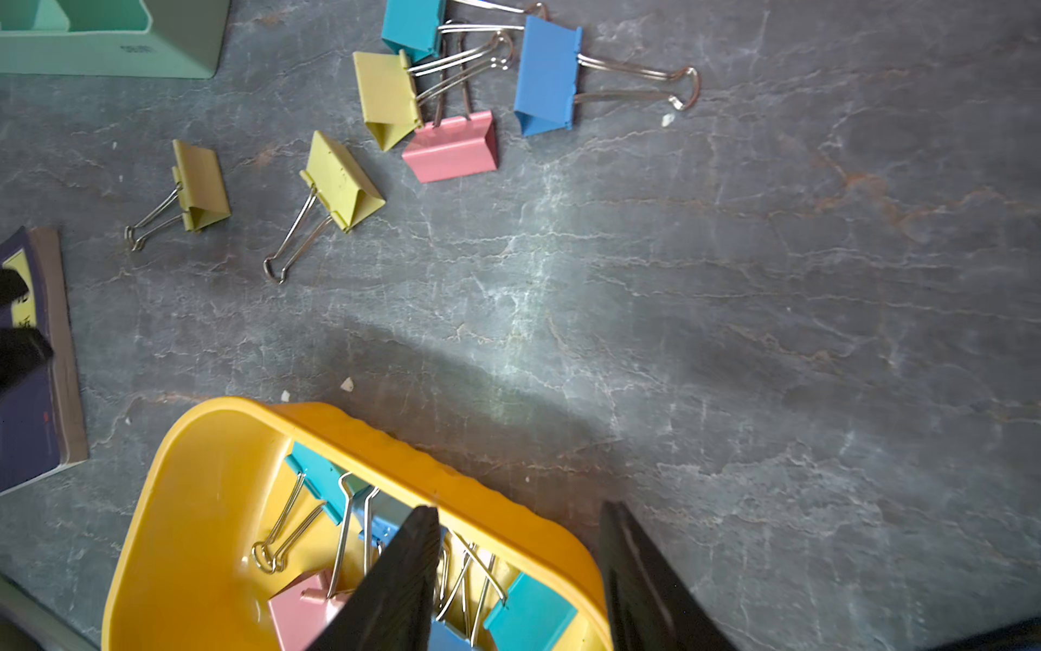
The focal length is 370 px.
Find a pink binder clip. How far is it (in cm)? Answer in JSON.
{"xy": [453, 147], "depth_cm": 20.8}
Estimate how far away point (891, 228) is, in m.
0.17
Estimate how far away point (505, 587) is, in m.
0.19
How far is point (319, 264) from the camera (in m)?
0.25
